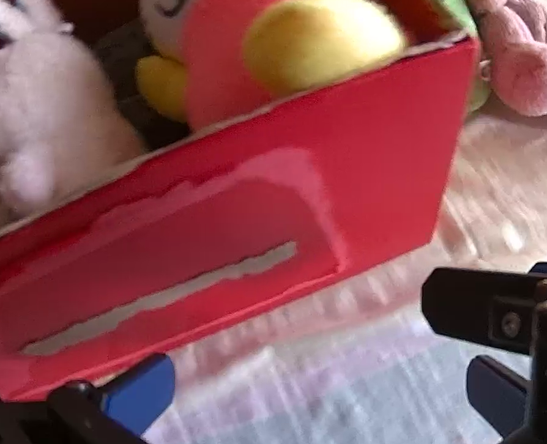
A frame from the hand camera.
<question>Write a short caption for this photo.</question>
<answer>Plush toys in a red box</answer>
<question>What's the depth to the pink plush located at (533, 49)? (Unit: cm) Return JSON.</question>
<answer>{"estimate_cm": 18.9}</answer>
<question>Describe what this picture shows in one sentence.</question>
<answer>A red cardboard box holding plush toys sits on a pale, wrinkled cloth, with parts of a black and blue gripper visible at the bottom and right edges.</answer>
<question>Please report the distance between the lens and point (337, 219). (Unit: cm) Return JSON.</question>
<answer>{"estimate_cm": 16.1}</answer>
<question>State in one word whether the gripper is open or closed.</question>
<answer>Open</answer>
